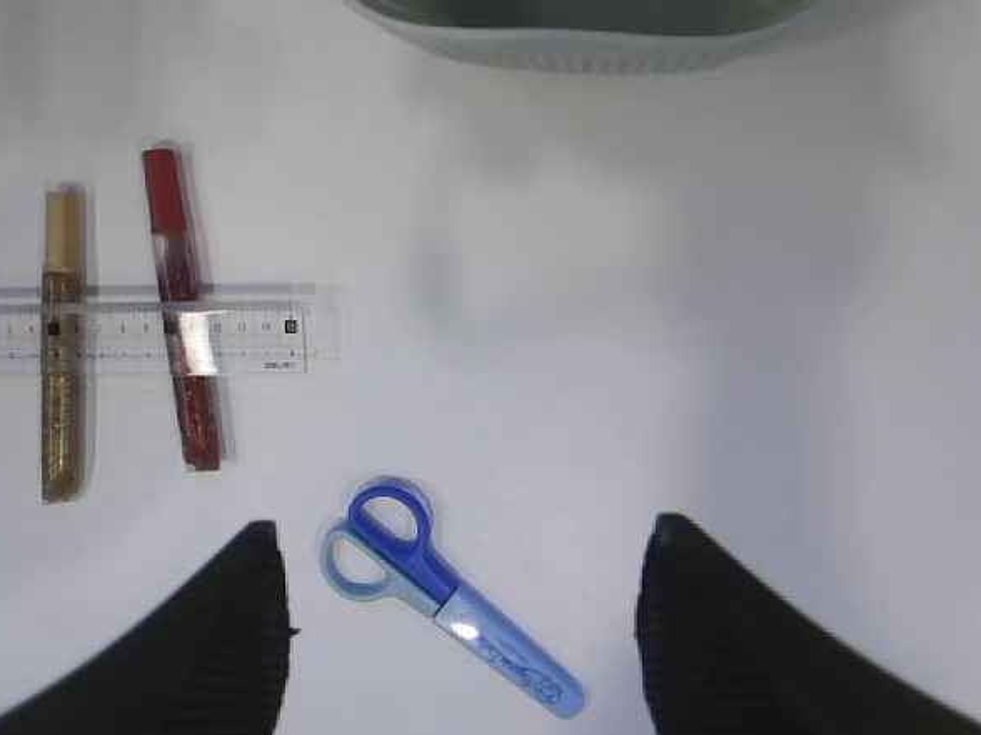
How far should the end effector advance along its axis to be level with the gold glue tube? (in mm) 229 mm.
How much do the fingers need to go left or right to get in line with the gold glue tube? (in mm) Left by 156 mm.
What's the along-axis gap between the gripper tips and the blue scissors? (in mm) 168 mm.
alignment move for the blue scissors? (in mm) Left by 13 mm and down by 141 mm.
